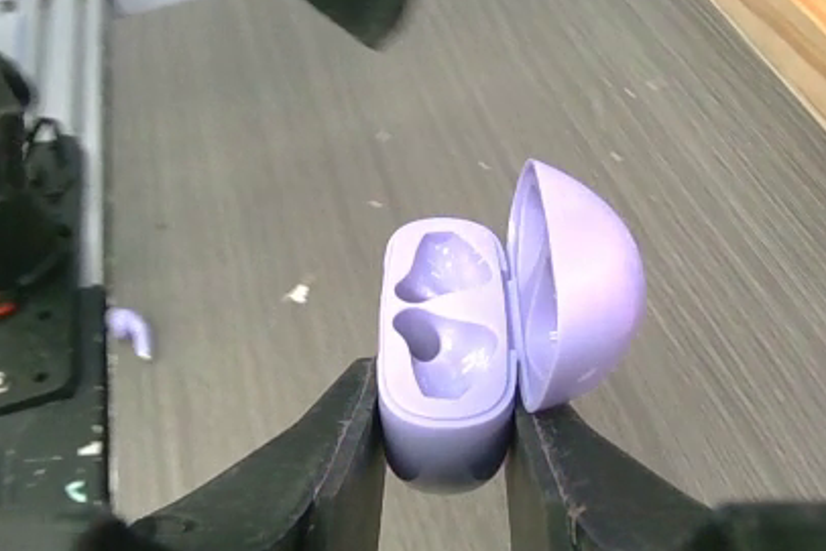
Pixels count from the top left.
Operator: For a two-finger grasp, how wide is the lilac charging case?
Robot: To fit around the lilac charging case, the fingers should spread 4.4 cm.
